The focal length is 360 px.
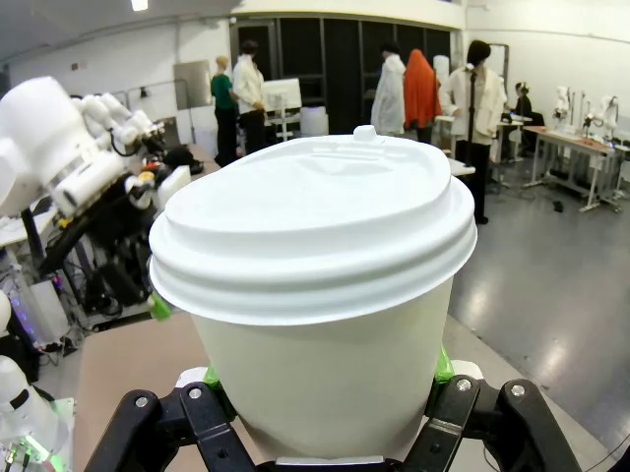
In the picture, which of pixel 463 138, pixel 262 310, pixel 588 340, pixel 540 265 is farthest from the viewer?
pixel 463 138

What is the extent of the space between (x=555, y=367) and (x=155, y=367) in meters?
1.98

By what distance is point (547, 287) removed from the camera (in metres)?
2.25

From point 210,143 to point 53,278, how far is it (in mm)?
4658

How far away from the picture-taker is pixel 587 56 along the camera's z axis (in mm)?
4213

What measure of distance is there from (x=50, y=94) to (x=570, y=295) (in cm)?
287.8

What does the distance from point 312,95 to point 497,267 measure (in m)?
5.12

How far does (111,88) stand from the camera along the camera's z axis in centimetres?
488.6

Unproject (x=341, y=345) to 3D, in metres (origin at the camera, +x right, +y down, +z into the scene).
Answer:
(0.005, 0.021, 0.071)

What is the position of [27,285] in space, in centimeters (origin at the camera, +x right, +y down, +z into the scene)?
(-180.9, 26.0, 171.7)

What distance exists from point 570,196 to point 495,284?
274.6 cm

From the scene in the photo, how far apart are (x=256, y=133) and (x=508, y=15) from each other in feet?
19.17

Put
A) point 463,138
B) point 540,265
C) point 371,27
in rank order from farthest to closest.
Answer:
point 371,27, point 463,138, point 540,265

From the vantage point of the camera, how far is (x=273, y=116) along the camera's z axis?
4.97 m

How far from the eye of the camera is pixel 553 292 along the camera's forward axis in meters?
2.19

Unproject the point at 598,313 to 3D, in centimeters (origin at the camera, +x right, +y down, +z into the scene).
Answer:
(198.4, 48.2, 190.9)

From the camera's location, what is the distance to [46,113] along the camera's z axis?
29.7 cm

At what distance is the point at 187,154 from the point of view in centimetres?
195.0

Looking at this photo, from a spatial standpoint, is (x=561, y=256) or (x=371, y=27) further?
(x=371, y=27)

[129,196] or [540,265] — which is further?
[540,265]

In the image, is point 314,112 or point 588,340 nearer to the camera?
point 588,340

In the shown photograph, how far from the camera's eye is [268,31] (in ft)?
18.31

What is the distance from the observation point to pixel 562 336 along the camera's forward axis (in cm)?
179.5
